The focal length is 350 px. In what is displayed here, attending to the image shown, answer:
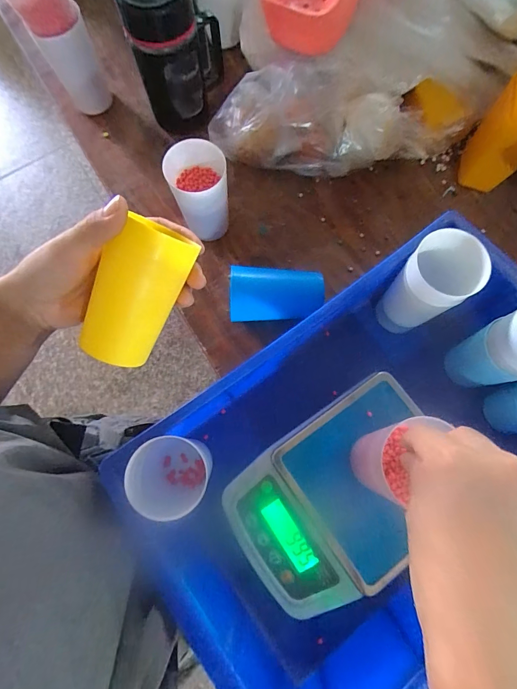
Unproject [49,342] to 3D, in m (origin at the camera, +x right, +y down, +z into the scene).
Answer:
(-0.837, -0.007, 1.442)

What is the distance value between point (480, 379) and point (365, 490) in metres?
0.178

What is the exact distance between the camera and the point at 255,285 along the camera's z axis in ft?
1.275

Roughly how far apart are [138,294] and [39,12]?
0.506 meters

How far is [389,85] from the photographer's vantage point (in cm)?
47.3

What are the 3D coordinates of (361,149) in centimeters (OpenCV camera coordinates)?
(13.1, -24.6, 44.5)

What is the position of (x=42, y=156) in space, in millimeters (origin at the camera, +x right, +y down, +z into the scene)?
(-1096, -955, 1844)

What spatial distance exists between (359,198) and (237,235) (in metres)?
0.179

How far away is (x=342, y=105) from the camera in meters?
0.426

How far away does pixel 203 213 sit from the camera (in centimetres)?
40.7

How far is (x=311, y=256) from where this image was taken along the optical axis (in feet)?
1.516

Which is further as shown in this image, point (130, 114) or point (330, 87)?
point (130, 114)

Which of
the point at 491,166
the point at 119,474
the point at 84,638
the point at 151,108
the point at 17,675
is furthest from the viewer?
the point at 151,108

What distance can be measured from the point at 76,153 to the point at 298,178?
5.530ft

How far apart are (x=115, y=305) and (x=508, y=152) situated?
0.482 m

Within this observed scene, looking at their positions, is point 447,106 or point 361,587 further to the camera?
point 447,106

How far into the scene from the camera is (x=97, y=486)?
0.974 ft

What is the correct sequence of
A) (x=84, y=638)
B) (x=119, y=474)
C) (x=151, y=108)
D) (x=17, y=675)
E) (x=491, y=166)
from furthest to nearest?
1. (x=151, y=108)
2. (x=491, y=166)
3. (x=119, y=474)
4. (x=84, y=638)
5. (x=17, y=675)

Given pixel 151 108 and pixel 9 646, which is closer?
pixel 9 646

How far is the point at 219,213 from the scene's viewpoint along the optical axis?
41.9 centimetres

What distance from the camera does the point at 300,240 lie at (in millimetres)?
466

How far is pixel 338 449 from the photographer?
33.3 centimetres

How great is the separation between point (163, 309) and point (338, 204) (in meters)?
0.324
